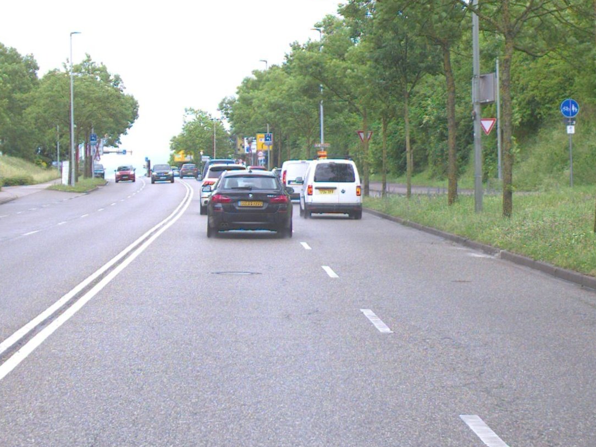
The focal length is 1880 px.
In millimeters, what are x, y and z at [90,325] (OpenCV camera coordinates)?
(-2026, 988, 18420)

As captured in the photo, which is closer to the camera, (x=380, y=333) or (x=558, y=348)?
(x=558, y=348)

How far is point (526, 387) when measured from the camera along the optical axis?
13501mm

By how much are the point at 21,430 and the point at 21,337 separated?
6.28 m

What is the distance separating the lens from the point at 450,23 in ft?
165

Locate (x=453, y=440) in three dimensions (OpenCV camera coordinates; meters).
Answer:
(0.87, 1.21, 10.65)

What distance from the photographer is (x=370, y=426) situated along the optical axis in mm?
11326

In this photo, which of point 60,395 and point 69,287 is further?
point 69,287

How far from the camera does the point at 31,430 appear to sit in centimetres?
1084

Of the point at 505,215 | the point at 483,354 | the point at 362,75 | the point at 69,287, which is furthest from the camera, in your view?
the point at 362,75

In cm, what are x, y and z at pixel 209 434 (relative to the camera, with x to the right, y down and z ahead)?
(-51, 121, 1094)

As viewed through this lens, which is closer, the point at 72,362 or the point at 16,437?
the point at 16,437

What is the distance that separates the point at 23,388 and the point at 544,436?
4.02 meters

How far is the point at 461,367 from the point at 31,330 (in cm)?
482

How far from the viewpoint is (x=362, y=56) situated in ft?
224

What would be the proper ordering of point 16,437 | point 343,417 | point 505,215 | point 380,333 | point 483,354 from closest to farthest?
point 16,437, point 343,417, point 483,354, point 380,333, point 505,215

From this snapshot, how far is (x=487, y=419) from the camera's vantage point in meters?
11.7

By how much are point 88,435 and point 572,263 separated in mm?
17814

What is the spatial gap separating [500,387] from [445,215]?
3431 centimetres

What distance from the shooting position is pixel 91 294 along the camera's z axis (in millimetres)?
22941

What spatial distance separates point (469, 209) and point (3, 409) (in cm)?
3511

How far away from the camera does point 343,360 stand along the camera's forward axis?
49.6 ft

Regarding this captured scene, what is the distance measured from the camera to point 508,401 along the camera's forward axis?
12.6 m
